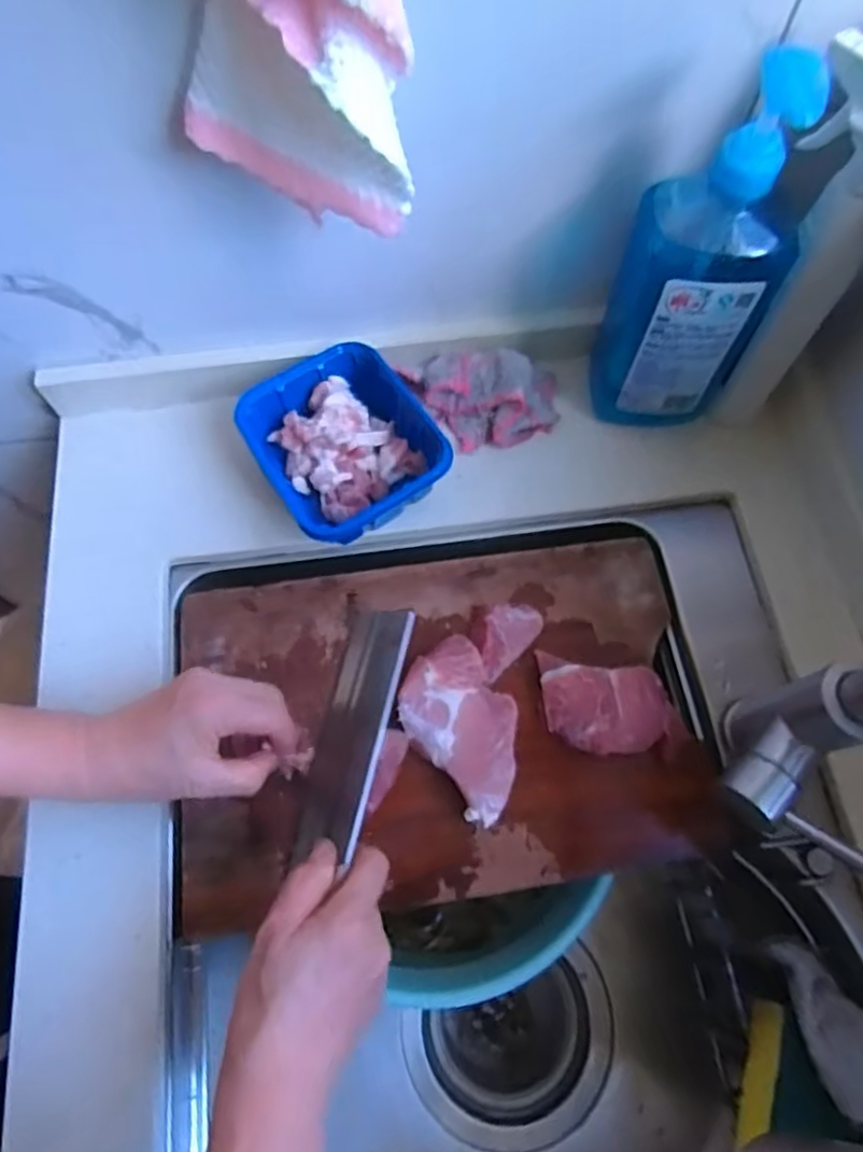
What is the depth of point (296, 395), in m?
0.500
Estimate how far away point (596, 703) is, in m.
0.477
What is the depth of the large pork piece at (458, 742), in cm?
48.6
